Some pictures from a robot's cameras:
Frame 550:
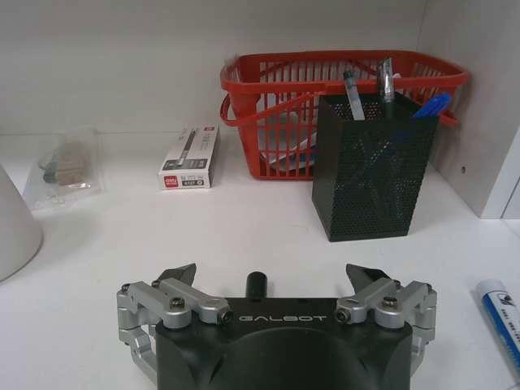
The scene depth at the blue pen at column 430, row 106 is 22.2cm.
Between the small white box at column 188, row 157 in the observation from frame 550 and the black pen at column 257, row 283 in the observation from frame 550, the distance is 21.1cm.
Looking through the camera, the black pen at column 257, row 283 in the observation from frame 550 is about 22.7cm away.
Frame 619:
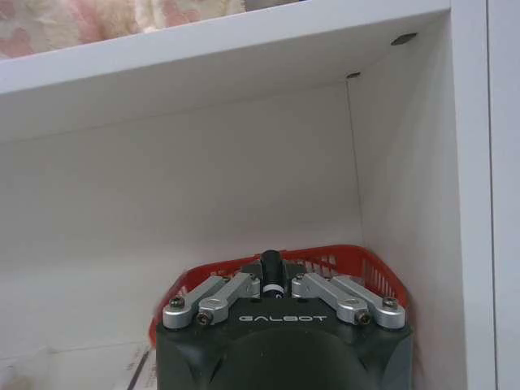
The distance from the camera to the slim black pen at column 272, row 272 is 19.8cm.
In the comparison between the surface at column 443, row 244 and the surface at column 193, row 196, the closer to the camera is the surface at column 443, row 244.
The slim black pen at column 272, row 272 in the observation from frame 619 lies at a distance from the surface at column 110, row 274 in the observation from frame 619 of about 35.9cm.
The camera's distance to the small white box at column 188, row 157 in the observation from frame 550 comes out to 38.6cm.
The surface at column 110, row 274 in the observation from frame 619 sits 47.0cm from the camera.
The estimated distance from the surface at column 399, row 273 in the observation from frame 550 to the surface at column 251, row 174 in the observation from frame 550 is 20.5cm.
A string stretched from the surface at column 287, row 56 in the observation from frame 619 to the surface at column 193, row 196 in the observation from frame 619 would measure 26.7cm.
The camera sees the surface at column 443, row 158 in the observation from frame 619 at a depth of 20.0cm.
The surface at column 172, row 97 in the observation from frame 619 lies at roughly 29.7cm from the camera.
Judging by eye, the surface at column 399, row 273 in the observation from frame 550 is 24.7cm from the camera.
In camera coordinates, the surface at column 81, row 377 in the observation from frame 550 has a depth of 18.8cm.
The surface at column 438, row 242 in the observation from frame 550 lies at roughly 27.4cm from the camera.
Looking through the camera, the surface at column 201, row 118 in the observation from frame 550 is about 50.8cm away.
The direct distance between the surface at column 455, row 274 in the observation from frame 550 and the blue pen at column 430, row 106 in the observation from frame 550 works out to 12.9cm.
